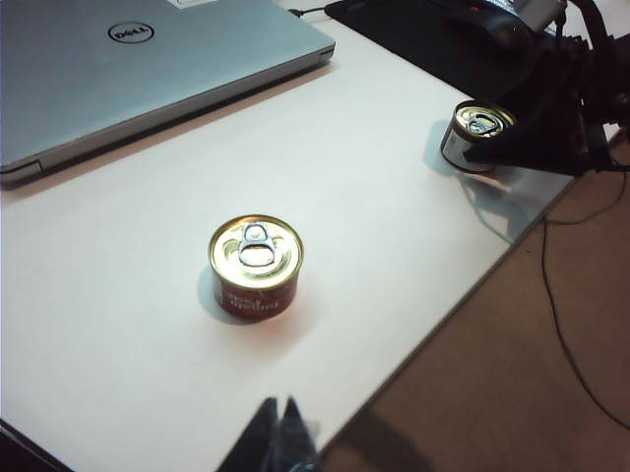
Relative to where the hand is now, is the silver Dell laptop left or right?
A: left
B: right
A
From the fingertips, how far forward (along the gripper axis) is the silver Dell laptop?
A: 31 centimetres
B: 15 centimetres
A
If I want the jaws centered on the silver Dell laptop vertically in the wrist view, how far up or down do I go?
A: 2 centimetres up
B: 2 centimetres down
A
